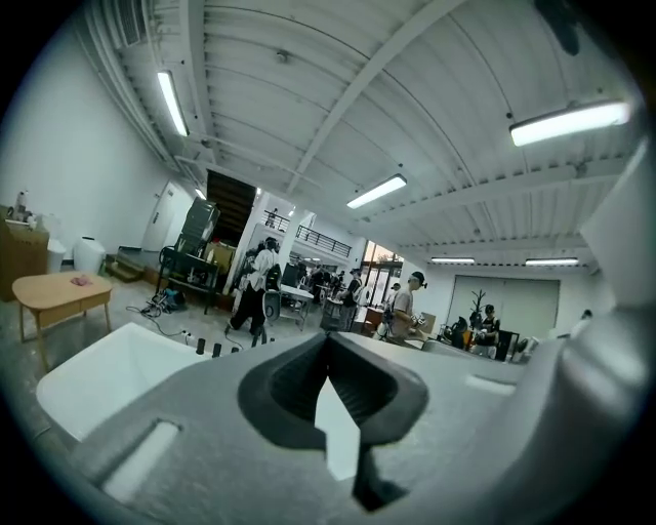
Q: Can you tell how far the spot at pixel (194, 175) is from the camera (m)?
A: 2.92 m
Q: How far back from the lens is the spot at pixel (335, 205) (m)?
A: 3.38 m
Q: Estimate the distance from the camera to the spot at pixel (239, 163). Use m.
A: 2.56 m
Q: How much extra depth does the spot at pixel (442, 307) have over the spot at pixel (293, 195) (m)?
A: 1.30 m
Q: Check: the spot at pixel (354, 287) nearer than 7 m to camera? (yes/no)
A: yes
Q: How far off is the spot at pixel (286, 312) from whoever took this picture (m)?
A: 3.17 m
